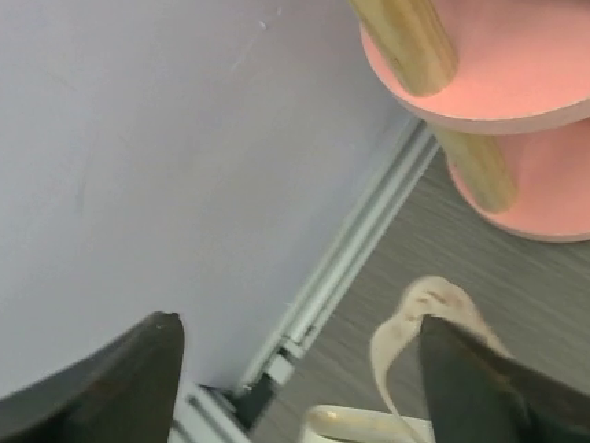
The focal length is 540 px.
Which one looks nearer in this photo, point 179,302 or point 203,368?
point 179,302

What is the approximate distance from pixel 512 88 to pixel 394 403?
0.870ft

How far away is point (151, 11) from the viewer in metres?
0.34

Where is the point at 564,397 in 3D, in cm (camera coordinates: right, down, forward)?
(4.5, 2.9, 8.6)

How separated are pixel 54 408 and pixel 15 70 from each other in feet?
0.89

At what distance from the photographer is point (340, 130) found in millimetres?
489

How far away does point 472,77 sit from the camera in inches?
10.18

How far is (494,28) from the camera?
10.30 inches

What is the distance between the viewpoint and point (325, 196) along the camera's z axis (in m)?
0.51

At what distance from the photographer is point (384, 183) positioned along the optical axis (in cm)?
51.6

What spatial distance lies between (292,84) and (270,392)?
273 mm

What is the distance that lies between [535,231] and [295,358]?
0.23 m

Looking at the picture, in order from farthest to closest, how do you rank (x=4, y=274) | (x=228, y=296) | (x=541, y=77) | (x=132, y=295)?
(x=228, y=296) → (x=132, y=295) → (x=4, y=274) → (x=541, y=77)

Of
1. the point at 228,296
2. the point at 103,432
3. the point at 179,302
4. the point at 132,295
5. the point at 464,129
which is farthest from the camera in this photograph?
the point at 228,296

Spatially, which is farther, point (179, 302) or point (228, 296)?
point (228, 296)

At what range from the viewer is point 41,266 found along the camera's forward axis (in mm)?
360

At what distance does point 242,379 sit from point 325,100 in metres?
0.28

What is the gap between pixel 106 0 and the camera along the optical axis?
31.9cm

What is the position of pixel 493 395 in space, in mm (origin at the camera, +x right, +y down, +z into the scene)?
(35, 31, 92)

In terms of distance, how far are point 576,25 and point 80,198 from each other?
11.73 inches

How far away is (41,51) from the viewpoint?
308 millimetres

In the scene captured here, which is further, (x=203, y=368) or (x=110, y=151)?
(x=203, y=368)

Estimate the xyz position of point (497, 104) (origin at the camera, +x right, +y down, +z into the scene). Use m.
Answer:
(0.092, -0.053, 0.246)
